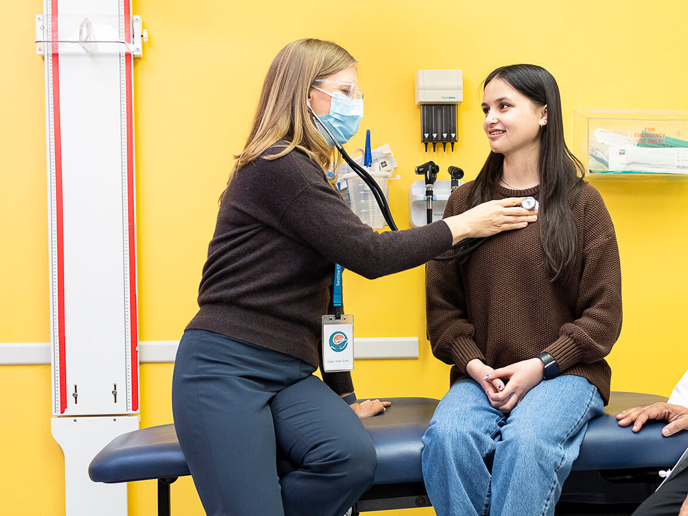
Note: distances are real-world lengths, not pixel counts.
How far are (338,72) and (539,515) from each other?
1.14 meters

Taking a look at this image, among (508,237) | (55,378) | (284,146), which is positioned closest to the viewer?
(284,146)

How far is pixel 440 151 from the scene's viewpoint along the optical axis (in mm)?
2447

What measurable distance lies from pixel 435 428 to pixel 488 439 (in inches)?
4.9

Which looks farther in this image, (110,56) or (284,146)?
(110,56)

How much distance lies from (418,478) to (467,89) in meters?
1.47

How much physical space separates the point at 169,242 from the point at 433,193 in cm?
97

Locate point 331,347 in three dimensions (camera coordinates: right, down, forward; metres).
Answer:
(-0.03, 0.22, 1.64)

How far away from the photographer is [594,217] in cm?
180

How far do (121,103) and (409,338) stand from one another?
133 cm

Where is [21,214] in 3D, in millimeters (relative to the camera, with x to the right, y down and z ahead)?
(-1168, -159, 2359)

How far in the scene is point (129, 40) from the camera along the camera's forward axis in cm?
232

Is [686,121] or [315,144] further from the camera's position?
[686,121]

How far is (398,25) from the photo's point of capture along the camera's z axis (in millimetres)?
2433

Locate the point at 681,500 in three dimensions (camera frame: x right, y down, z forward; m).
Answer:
(0.70, 0.50, 1.37)

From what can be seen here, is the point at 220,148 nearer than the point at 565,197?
No

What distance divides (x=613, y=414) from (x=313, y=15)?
1.68 meters

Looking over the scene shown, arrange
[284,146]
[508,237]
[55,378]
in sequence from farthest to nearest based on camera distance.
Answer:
[55,378]
[508,237]
[284,146]

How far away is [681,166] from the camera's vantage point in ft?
7.85

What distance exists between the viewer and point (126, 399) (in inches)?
91.2

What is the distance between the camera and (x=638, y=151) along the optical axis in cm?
238

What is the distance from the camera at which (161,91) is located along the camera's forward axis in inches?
93.5

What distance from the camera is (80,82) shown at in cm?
229
